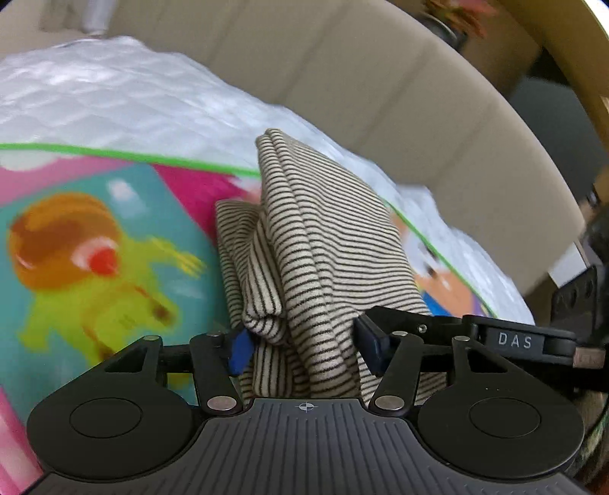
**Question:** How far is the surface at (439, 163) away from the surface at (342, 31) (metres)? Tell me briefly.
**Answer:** Going straight from the surface at (439, 163) to the surface at (342, 31) covers 0.34 m.

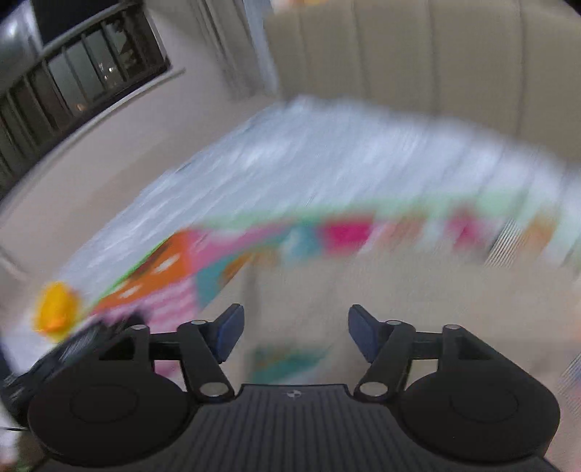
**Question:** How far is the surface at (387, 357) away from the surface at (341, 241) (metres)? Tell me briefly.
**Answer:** Going straight from the surface at (387, 357) to the surface at (341, 241) covers 0.28 m.

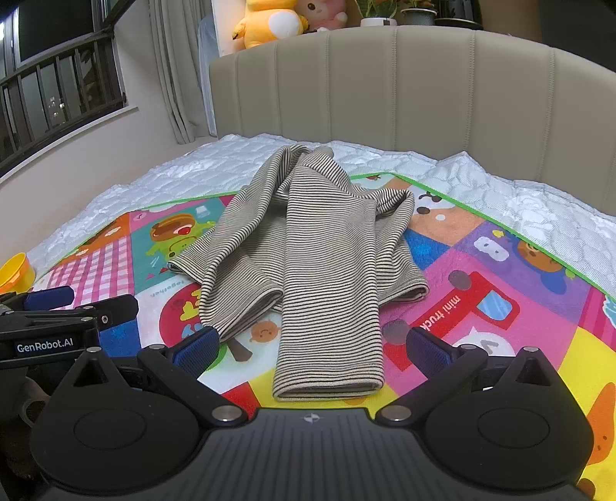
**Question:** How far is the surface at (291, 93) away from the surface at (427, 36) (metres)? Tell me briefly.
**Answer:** Going straight from the surface at (291, 93) to the surface at (427, 36) covers 0.43 m.

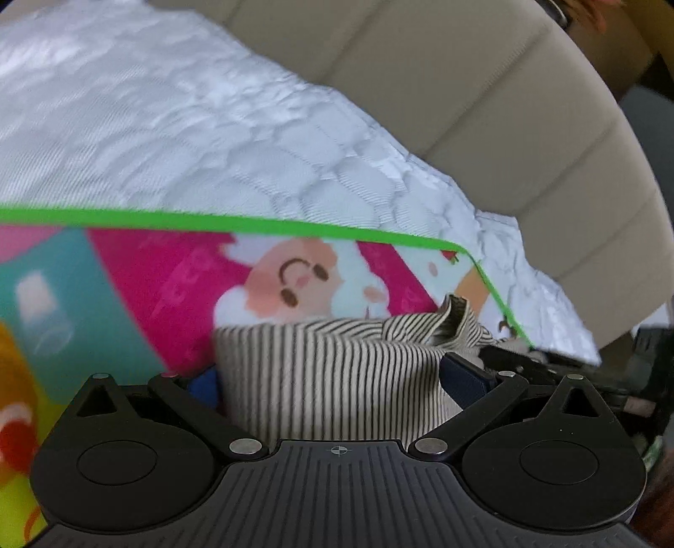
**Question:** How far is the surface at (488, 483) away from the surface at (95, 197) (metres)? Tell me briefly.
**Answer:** Going straight from the surface at (488, 483) to the surface at (95, 197) covers 0.21 m.

